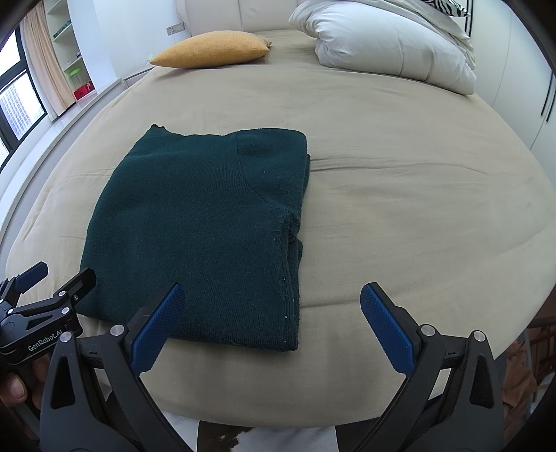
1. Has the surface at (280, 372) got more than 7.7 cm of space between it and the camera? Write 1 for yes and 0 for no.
1
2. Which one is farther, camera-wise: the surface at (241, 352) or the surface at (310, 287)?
surface at (310, 287)
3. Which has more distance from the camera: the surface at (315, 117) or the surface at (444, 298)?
surface at (315, 117)
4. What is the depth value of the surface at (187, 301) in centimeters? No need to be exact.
14
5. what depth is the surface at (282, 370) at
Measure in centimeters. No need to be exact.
13
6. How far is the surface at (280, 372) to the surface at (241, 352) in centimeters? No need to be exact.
3
